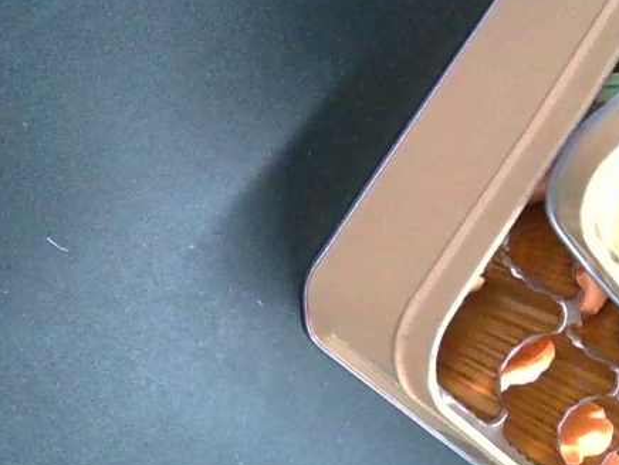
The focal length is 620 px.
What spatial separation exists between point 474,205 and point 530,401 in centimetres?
8.3

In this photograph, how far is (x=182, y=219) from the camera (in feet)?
0.545

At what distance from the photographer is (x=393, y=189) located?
0.193 metres

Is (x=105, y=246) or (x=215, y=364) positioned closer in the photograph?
(x=105, y=246)

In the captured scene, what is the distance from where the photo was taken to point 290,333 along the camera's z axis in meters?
0.195

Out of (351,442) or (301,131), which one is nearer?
(301,131)

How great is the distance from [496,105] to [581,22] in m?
0.033

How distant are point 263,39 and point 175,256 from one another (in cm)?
6.5

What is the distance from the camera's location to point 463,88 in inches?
7.87

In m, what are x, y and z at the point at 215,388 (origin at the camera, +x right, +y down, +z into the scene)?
(-0.030, 0.047, 0.184)

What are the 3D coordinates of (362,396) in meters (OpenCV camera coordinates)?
(0.018, 0.058, 0.219)

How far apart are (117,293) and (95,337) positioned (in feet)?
0.043

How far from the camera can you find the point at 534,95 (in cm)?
17.7

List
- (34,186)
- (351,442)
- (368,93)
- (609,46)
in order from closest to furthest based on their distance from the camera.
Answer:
(34,186), (609,46), (368,93), (351,442)

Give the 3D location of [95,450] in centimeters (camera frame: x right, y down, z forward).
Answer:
(-6.0, 6.1, 16.5)

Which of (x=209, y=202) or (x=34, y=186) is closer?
(x=34, y=186)

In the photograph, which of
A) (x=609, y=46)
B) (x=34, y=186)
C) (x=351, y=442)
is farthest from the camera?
(x=351, y=442)

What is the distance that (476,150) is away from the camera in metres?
0.180

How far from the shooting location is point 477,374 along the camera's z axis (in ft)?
0.626

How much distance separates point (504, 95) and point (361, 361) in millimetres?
88

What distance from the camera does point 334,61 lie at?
0.603 feet

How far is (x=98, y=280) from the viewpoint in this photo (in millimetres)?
156
